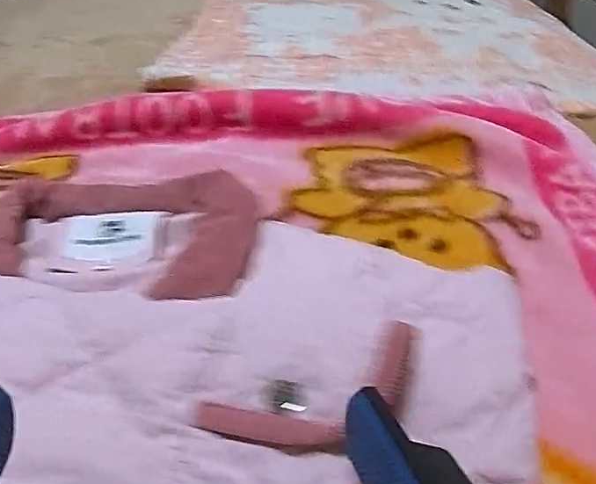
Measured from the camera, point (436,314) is 28 cm away.
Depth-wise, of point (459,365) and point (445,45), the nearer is point (459,365).
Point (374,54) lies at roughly 76 cm from the camera.
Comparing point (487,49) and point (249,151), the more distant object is point (487,49).
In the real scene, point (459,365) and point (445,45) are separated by 69 cm, point to point.
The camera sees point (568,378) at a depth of 31 cm.
